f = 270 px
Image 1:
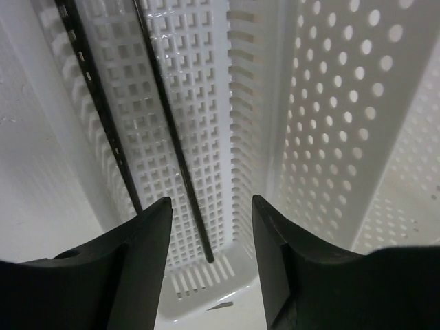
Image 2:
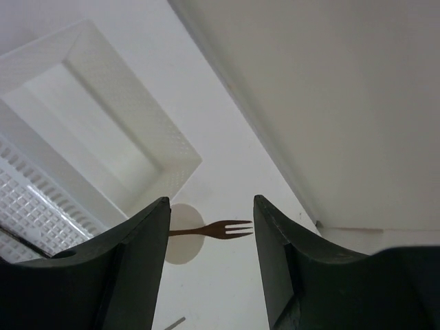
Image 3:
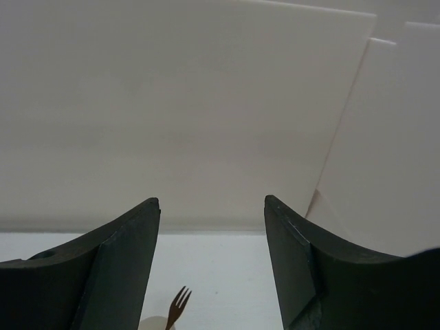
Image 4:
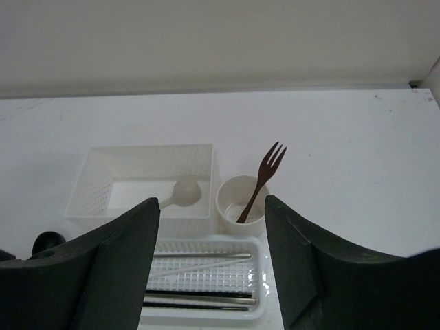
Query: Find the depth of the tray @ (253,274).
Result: 39.0 centimeters
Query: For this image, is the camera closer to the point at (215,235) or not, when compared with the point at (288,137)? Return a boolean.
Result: True
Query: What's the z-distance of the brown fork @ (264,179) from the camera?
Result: 37.2 centimeters
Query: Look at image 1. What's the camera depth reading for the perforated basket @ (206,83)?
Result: 15.8 centimeters
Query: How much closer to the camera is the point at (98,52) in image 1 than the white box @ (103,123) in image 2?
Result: 23.8 centimeters
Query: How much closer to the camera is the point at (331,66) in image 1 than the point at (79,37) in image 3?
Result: 36.4 centimeters
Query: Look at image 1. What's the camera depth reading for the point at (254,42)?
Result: 13.8 centimeters
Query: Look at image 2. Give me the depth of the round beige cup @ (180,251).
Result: 34.7 centimeters
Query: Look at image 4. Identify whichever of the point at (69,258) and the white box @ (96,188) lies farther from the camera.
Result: The white box @ (96,188)
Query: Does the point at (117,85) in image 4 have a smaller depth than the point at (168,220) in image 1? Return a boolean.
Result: False
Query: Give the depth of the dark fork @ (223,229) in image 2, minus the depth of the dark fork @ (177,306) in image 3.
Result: -9.6 centimeters
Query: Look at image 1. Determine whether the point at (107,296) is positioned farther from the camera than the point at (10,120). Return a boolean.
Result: False
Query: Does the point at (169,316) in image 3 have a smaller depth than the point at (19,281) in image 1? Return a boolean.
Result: False
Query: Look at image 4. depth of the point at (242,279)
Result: 39.0 centimeters
